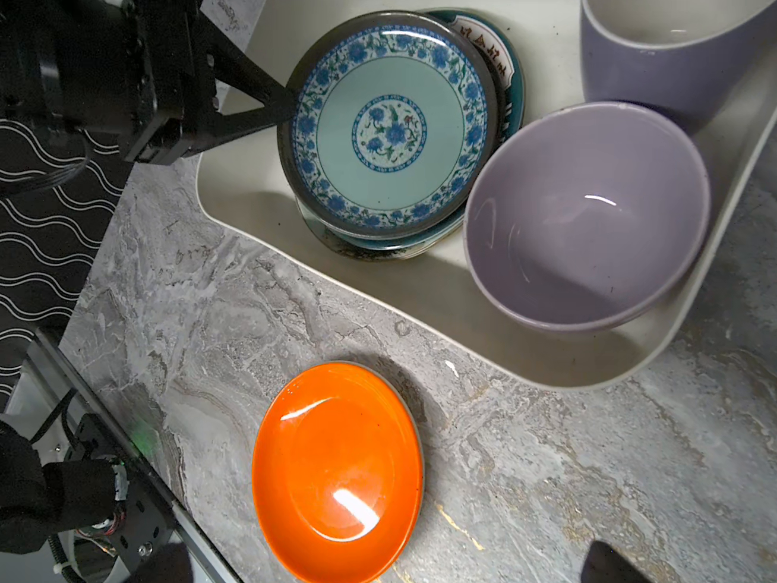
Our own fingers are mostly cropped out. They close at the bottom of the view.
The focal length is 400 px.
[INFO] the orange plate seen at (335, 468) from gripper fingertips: 9.3in
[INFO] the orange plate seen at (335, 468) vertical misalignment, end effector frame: 5.7in down
